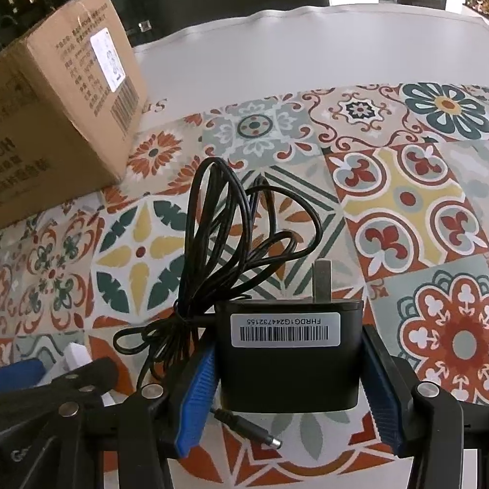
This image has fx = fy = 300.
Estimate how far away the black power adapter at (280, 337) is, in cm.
10.6
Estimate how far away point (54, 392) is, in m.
0.083
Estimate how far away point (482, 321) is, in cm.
14.4
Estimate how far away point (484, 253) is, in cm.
16.4
